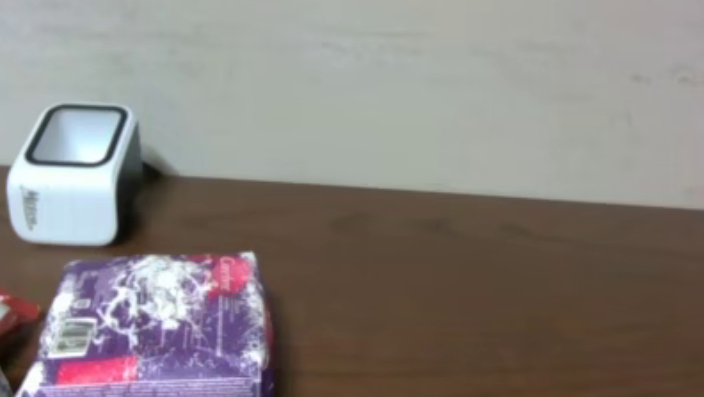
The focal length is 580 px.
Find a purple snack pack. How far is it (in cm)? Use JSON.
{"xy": [150, 381], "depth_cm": 27.0}
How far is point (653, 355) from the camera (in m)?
0.389
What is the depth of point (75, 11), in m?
0.536
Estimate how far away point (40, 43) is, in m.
0.552
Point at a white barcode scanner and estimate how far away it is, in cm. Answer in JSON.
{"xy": [75, 171], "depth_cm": 45.4}
